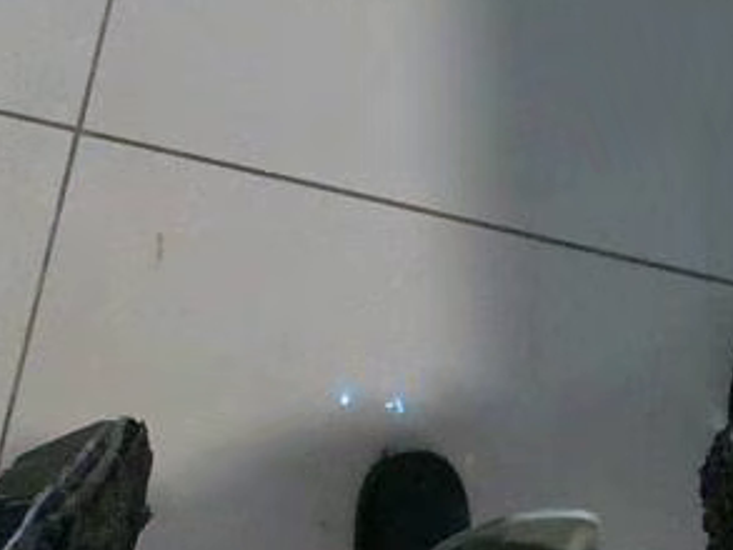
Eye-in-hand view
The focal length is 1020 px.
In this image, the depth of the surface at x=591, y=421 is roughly 64 centimeters.
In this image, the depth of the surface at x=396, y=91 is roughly 65 centimeters.
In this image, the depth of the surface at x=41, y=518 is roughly 9 centimeters.
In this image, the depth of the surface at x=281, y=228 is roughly 63 centimeters.
